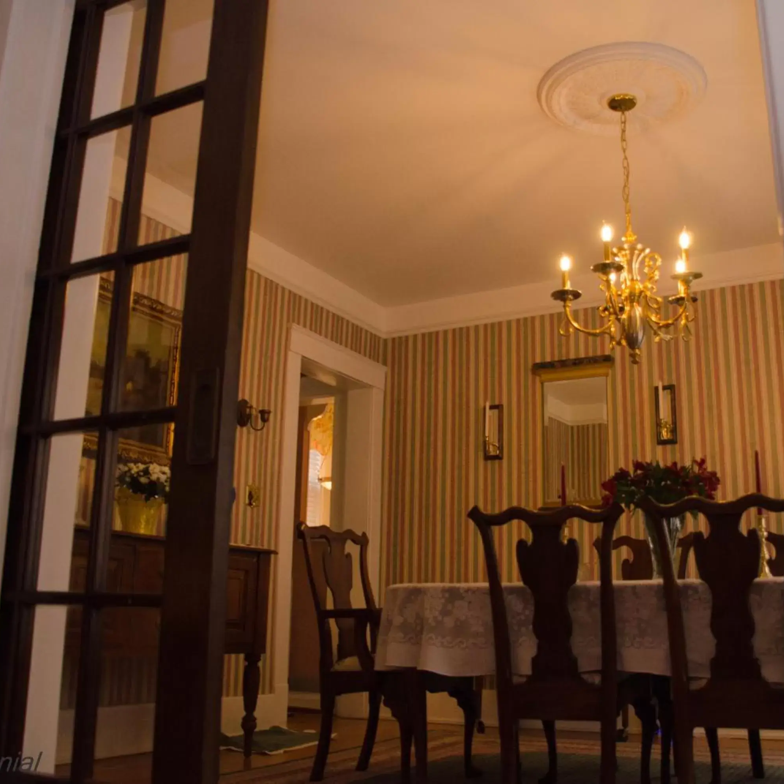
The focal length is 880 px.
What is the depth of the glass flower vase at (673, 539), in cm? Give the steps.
Edge pixels: (675, 517), (675, 572)
Real size ≈ 19.6 cm
Size in pixels = 572 - 517 = 55 px
Depth = focal length · real size / size in pixels = 880 · 19.6 / 55 = 313.6 cm
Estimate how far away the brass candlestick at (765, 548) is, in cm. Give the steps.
Edge pixels: (762, 509), (765, 578)
Real size ≈ 23.6 cm
Size in pixels = √((765 - 762)² + (578 - 509)²) = 69 px
Depth = focal length · real size / size in pixels = 880 · 23.6 / 69 = 301.0 cm
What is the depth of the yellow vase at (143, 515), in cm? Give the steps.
Edge pixels: (114, 506), (164, 506)
Real size ≈ 14.9 cm
Size in pixels = 164 - 114 = 50 px
Depth = focal length · real size / size in pixels = 880 · 14.9 / 50 = 262.2 cm
